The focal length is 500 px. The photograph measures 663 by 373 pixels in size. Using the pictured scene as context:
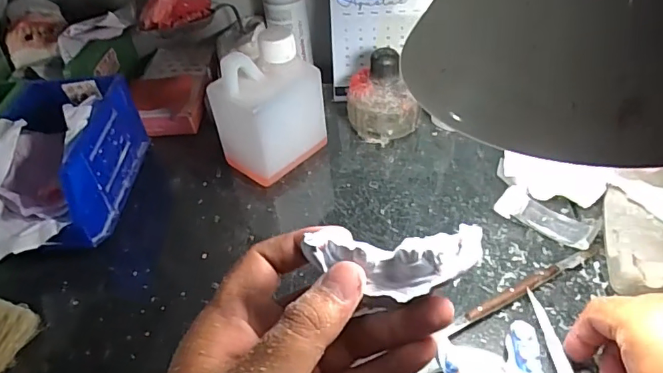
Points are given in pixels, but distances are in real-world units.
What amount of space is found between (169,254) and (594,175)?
0.376 m

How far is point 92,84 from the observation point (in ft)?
1.617

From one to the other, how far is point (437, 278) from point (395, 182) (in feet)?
0.840

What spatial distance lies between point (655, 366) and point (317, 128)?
0.339 meters

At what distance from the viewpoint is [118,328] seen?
0.381 m

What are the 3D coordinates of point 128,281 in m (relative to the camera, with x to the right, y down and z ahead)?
(-0.170, 0.079, 0.414)

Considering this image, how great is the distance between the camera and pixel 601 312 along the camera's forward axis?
286mm

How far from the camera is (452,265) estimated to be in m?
0.224

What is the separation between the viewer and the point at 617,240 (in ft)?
1.301

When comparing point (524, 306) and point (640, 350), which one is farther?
point (524, 306)

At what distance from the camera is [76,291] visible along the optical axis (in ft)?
1.347

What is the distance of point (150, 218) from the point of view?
469 millimetres

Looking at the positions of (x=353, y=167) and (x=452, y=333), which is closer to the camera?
(x=452, y=333)

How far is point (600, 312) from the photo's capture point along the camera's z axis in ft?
0.940

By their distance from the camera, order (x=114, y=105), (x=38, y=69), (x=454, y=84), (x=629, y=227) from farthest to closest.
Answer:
(x=38, y=69), (x=114, y=105), (x=629, y=227), (x=454, y=84)

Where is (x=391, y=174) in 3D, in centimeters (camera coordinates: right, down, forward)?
(5.9, -1.1, 48.5)

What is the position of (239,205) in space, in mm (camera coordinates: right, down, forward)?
(-87, 18, 471)

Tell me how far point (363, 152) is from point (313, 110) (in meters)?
0.071

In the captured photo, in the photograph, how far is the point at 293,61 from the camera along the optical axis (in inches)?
17.63

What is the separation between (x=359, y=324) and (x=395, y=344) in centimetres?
2.0

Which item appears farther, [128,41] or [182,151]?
[128,41]

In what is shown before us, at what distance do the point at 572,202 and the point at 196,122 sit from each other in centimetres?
38.9

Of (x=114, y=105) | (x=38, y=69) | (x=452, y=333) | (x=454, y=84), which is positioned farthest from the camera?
(x=38, y=69)
